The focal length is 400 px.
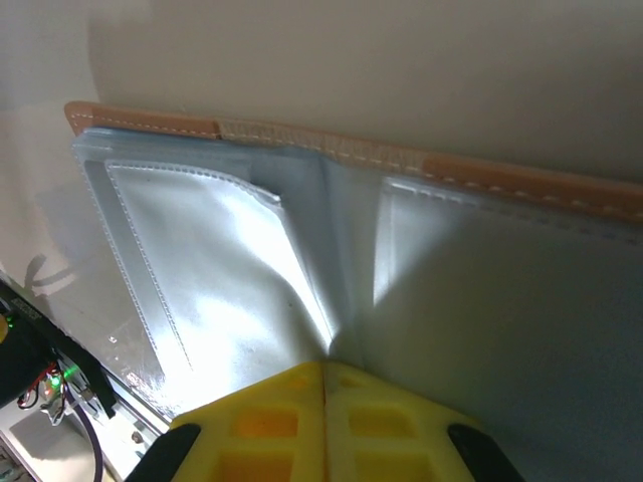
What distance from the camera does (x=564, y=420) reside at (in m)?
0.063

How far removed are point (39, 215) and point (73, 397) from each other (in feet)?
0.802

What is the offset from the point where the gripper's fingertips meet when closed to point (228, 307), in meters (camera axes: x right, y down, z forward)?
(-0.024, -0.017, 0.003)

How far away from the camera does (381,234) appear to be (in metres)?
0.066

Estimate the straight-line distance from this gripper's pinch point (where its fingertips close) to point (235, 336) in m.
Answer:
0.026

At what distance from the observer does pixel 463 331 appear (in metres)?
0.066

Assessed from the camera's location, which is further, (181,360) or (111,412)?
(111,412)

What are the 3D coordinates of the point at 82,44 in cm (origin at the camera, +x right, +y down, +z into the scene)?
(-5.9, -4.9, 9.7)

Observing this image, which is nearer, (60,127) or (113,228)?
(113,228)

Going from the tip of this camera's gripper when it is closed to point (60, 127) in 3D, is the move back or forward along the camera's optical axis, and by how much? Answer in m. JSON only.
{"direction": "forward", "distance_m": 0.034}

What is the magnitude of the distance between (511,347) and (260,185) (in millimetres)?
49

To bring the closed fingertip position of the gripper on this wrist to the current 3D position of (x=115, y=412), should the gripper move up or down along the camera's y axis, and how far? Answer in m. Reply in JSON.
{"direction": "down", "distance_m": 0.105}

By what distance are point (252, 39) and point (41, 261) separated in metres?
0.228

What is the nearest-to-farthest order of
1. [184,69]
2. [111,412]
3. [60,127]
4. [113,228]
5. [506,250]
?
[506,250], [184,69], [113,228], [60,127], [111,412]

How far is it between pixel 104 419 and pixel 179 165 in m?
0.362

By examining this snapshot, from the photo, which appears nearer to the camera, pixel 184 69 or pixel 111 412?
pixel 184 69

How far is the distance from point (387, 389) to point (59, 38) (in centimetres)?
11.8

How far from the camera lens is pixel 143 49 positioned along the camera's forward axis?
0.277ft

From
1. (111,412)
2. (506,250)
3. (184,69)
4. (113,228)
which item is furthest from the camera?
(111,412)

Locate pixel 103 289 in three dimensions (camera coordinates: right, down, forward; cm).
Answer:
(-10.2, 2.3, 18.5)

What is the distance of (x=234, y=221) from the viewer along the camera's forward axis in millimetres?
78

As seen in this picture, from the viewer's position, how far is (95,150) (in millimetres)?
93

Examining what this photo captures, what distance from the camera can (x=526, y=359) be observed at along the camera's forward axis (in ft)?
0.201

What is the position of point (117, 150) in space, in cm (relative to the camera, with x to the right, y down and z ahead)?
(-4.6, -2.1, 9.0)

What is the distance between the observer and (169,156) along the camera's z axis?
0.267 feet

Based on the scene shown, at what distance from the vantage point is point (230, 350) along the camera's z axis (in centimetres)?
10.9
